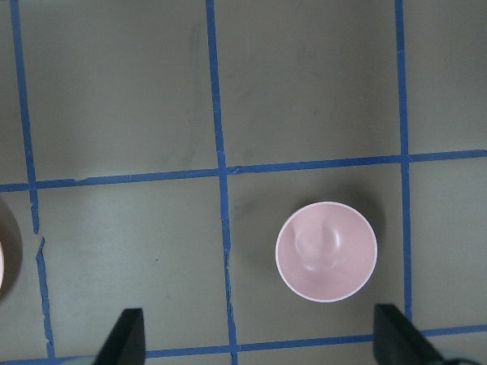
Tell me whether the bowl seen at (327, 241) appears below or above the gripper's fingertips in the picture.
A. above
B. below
A
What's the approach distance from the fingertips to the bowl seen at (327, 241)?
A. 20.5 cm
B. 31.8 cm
B
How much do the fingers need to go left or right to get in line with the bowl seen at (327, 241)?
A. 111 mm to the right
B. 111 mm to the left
A
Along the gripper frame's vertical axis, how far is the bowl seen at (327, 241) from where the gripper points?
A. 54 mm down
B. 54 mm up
A
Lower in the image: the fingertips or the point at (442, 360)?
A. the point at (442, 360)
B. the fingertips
A
